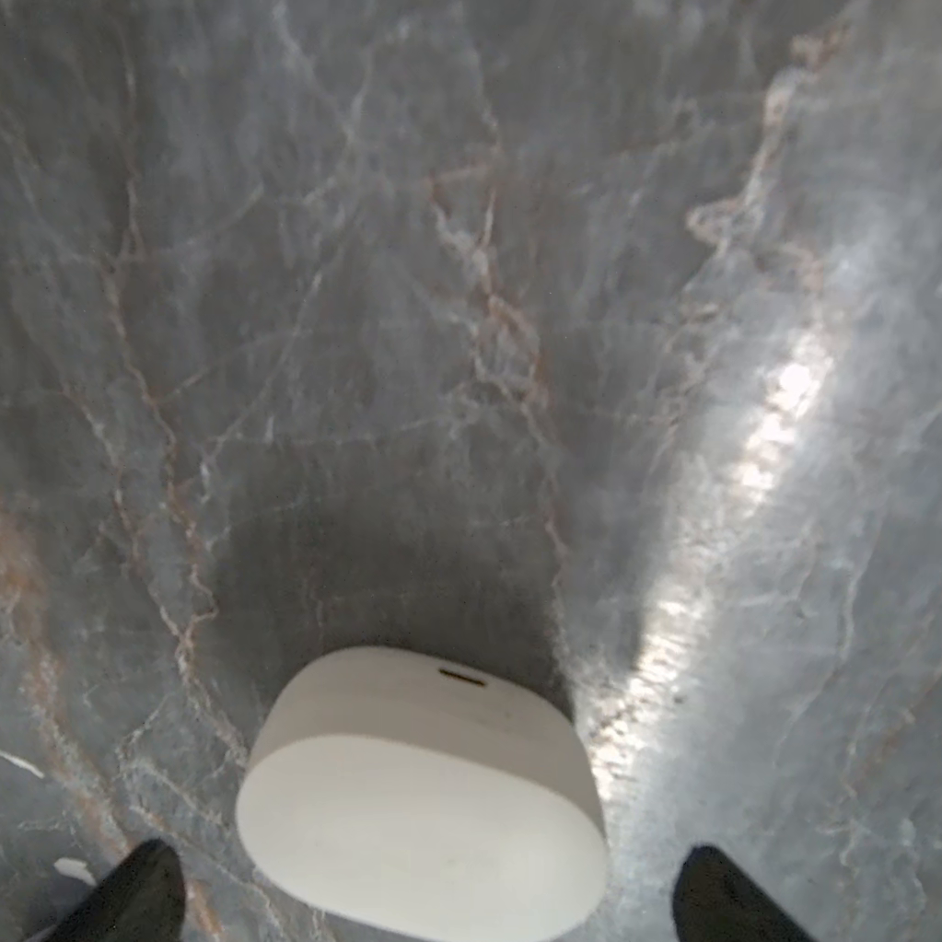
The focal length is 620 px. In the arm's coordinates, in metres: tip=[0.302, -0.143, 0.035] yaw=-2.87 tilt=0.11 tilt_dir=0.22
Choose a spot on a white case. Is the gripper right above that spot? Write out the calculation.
White case: at (419, 807)
Where the gripper would land: (426, 865)
Offset right in the picture ≈ -0.001 m
Offset up in the picture ≈ 0.012 m
Picture right, in the arm's axes = (cos(yaw), sin(yaw)) = (cos(-2.87), sin(-2.87)) = (-0.963, -0.268)
Picture up, in the arm's axes = (-sin(yaw), cos(yaw)) = (0.268, -0.963)
Move = offset right · picture right + offset up · picture up = -0.001 · (-0.963, -0.268) + 0.012 · (0.268, -0.963) = (0.004, -0.011) m
Goal = tip + move = (0.302, -0.143) + (0.004, -0.011) = (0.306, -0.154) m
Distance to move = √(0.004² + (-0.011)²) = 0.012 m
Lined up (within 0.02 m)? 0.012 < 0.02, so yes
